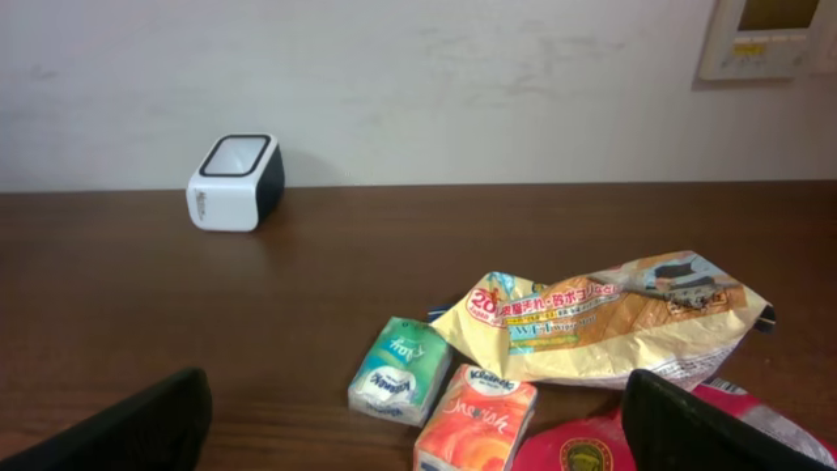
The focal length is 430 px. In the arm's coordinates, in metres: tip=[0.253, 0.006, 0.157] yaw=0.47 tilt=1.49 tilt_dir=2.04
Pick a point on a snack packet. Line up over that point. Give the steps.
Snack packet: at (658, 314)
Spot straight below the gripper: below the image
Gap right in the image ≈ 0.122 m
Gap up in the image ≈ 0.106 m
Image right, in the arm's axes = (cos(yaw), sin(yaw)) = (cos(0.47), sin(0.47)) = (0.892, 0.453)
Image up, in the arm's axes = (-sin(yaw), cos(yaw)) = (-0.453, 0.892)
Move = gap right × image right + gap up × image up = 0.122 × (0.892, 0.453) + 0.106 × (-0.453, 0.892) = (0.061, 0.150) m
Target = tip + move = (0.253, 0.006) + (0.061, 0.150) = (0.314, 0.156) m
Length of the move = √(0.061² + 0.150²) = 0.162 m
Lined up already (within 0.02 m)? 0.162 ≥ 0.02, so no
